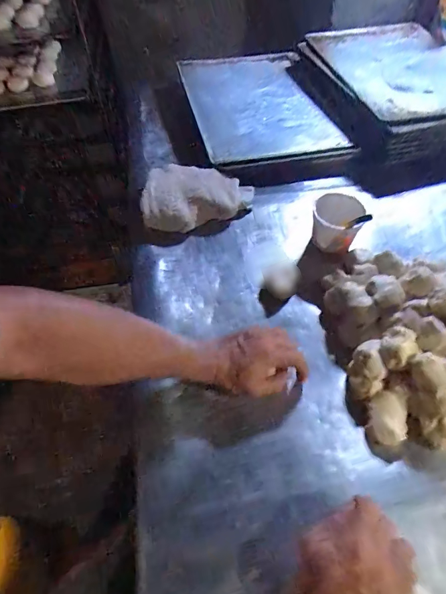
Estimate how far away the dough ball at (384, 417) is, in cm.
50.2
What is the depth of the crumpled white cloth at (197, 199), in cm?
76.2
